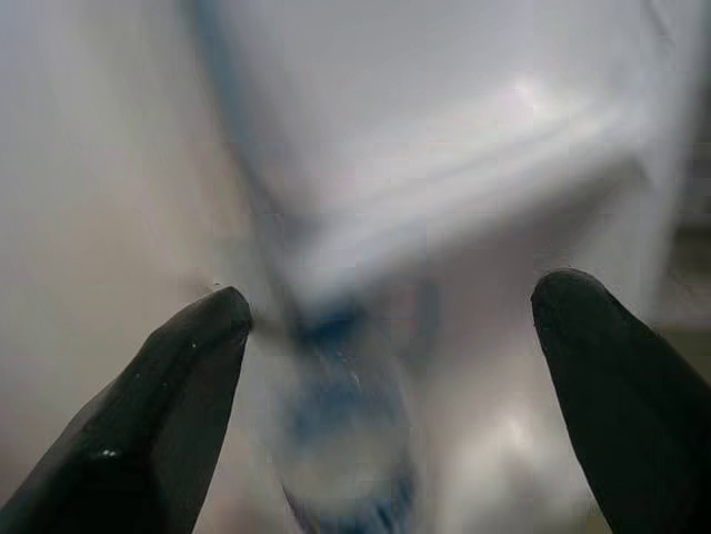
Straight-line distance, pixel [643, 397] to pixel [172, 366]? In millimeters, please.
Looks like 69mm.
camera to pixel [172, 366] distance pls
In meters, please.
0.069m from the camera.
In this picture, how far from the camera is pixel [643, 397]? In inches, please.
Somewhere near 2.5in.
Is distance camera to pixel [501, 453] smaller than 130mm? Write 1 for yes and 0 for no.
0
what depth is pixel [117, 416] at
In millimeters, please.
Depth: 61mm.
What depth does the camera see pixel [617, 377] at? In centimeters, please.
Pixel [617, 377] sits about 6.9cm away.
